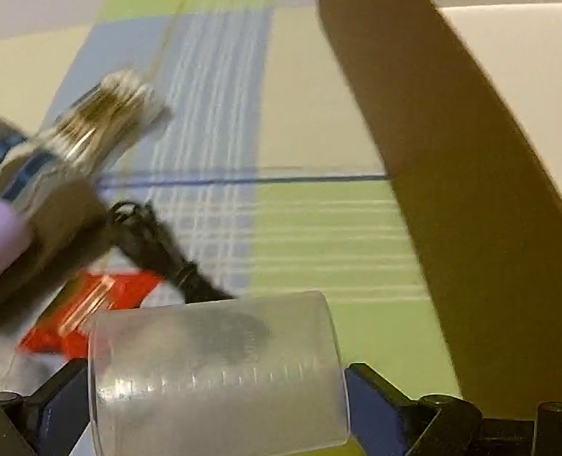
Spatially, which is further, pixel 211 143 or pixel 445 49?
pixel 211 143

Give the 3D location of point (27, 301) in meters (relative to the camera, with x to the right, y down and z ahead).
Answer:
(-0.127, 0.037, 0.255)

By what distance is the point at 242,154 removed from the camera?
1.009ft

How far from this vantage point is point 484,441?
87 mm

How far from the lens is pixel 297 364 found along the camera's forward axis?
0.135 m

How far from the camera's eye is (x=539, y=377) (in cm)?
14.4

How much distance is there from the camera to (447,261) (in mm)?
218

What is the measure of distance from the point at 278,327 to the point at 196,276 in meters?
0.109

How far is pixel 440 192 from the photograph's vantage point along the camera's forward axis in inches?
8.33

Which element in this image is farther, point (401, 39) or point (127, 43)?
point (127, 43)

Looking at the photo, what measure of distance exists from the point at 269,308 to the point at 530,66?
297 millimetres

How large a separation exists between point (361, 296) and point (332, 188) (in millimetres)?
66

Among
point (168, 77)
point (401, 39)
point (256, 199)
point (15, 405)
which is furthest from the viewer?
point (168, 77)

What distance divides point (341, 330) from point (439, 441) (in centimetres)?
15.9

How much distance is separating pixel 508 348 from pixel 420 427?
0.081m

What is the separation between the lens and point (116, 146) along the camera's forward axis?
31.1 centimetres

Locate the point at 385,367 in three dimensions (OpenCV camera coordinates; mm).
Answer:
(45, 59, 228)

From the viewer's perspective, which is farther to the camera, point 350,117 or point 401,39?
point 350,117

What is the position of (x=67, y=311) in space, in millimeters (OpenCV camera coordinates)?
(-86, 34, 209)

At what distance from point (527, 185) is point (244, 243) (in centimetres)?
15.9

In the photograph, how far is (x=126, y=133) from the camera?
0.313 m

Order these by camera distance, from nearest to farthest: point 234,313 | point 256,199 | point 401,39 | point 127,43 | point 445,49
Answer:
point 234,313 → point 445,49 → point 401,39 → point 256,199 → point 127,43

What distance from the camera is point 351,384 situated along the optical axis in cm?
13.2
